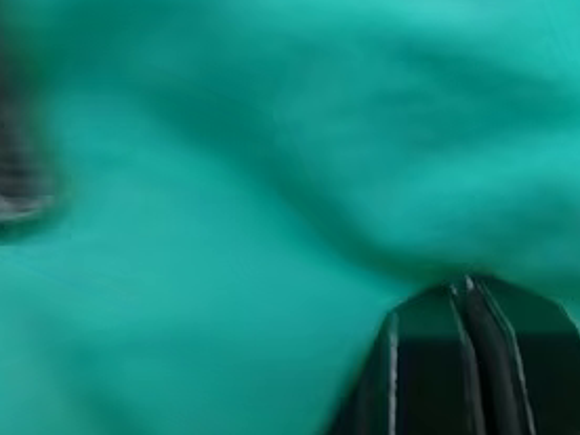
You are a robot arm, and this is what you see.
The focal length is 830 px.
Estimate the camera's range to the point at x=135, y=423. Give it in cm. 8.9 centimetres
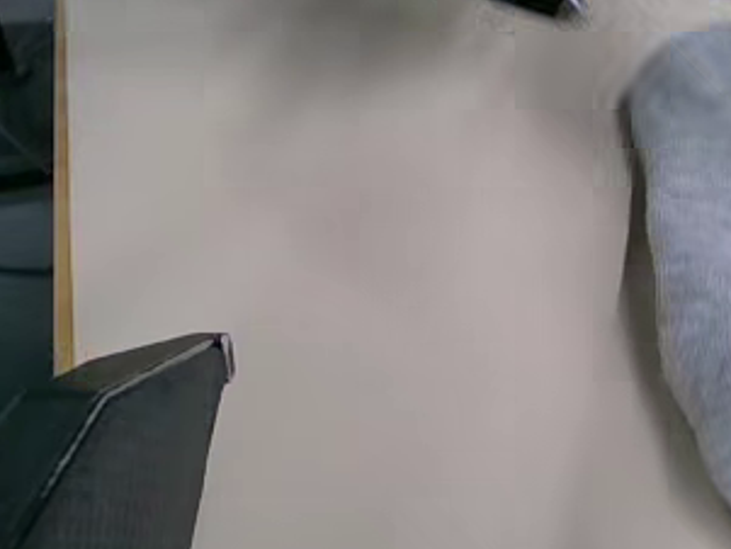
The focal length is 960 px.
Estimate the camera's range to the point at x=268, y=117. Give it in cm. 28.1 centimetres
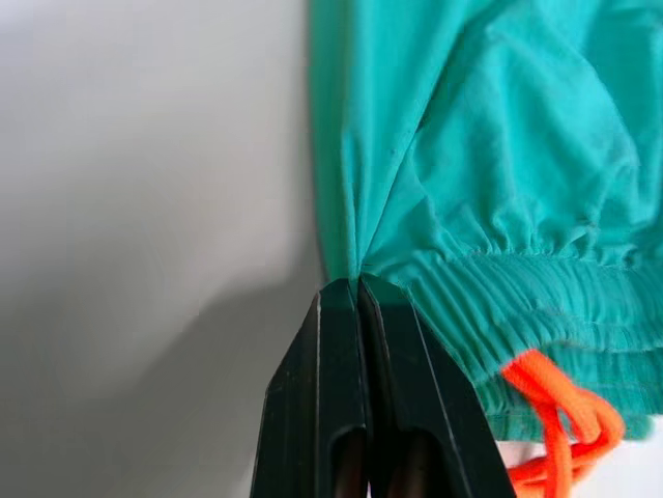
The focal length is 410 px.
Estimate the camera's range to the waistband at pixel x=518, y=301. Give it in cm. 10.0 centimetres
